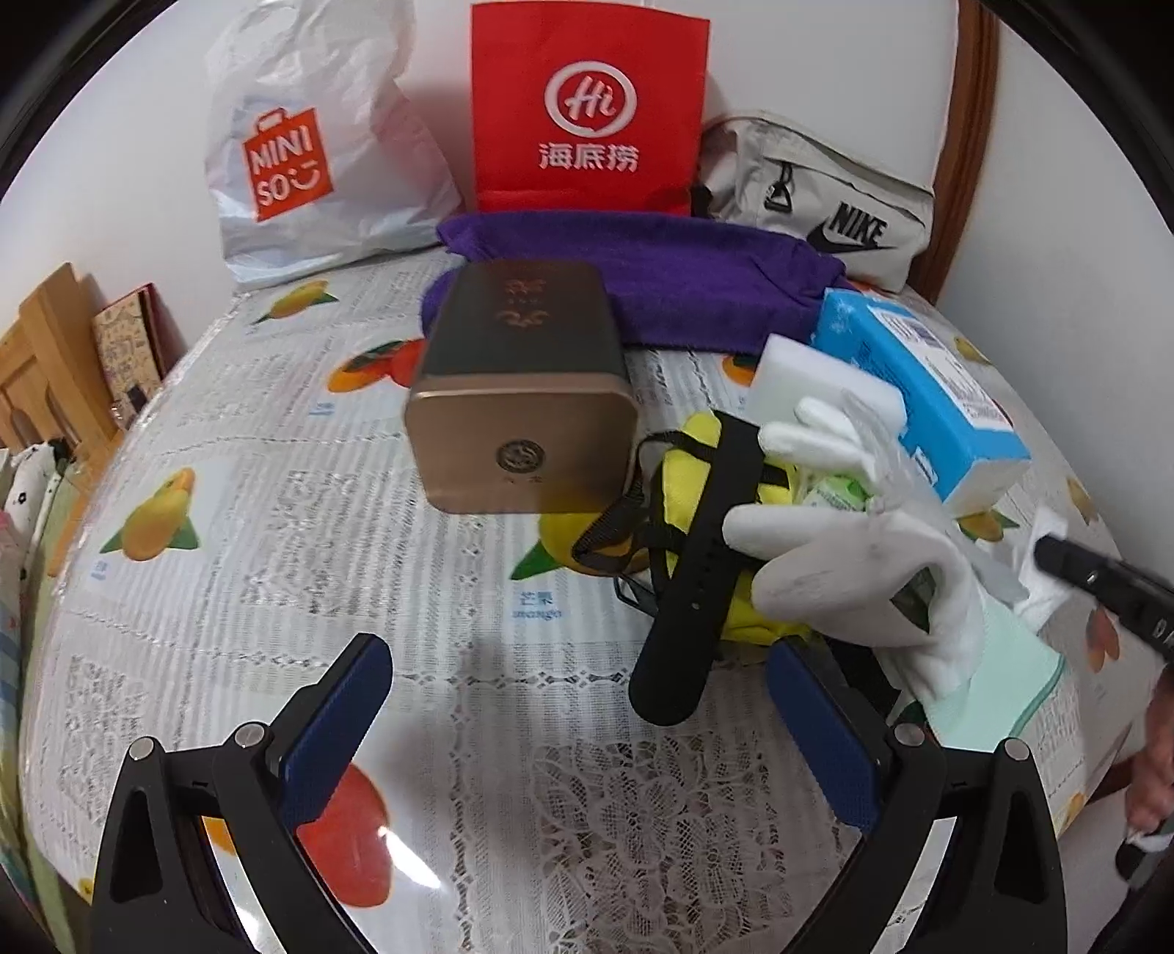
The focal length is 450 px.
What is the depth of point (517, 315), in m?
0.169
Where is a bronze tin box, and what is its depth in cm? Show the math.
Pixel: (513, 396)
Opposite edges: (409, 387), (629, 383)
Apparent size = √((629 - 409)² + (387 - 383)²) = 220 px
Physical size ≈ 7.4 cm
Distance = focal length · physical size / apparent size = 450 · 7.4 / 220 = 15.1 cm
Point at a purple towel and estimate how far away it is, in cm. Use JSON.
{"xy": [660, 271], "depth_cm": 35.1}
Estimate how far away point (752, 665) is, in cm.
14.9
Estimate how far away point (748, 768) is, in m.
0.126
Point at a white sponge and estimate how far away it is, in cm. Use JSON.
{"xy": [821, 382], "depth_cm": 18.6}
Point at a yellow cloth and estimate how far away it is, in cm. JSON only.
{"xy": [704, 478], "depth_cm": 16.9}
